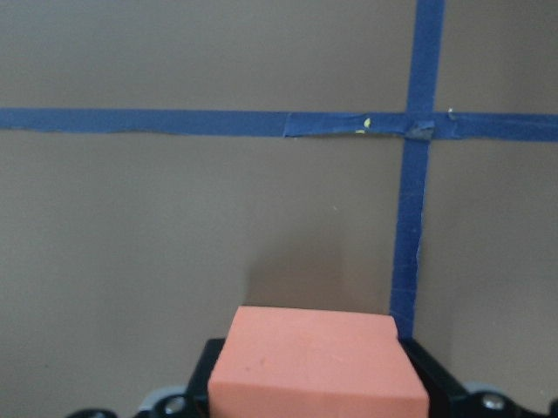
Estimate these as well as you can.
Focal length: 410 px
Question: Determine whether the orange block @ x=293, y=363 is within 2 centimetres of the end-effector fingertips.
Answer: no

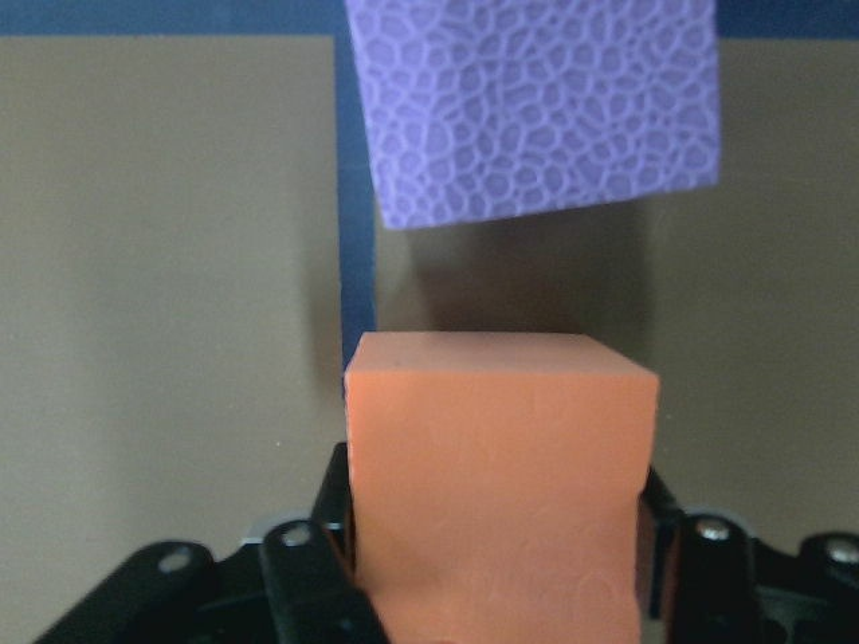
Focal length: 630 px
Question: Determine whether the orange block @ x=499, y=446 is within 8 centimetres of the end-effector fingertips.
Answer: yes

